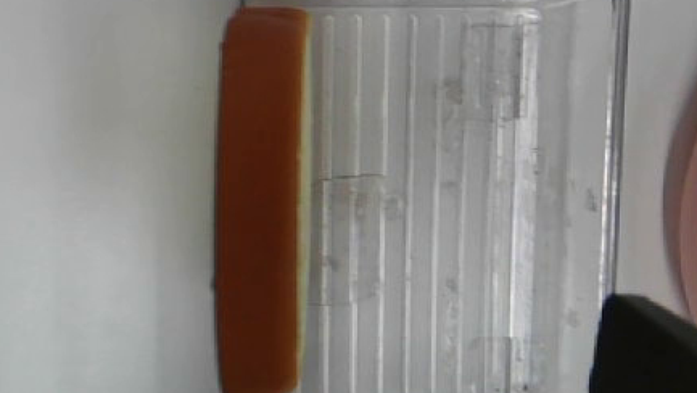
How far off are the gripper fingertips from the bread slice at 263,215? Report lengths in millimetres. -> 54
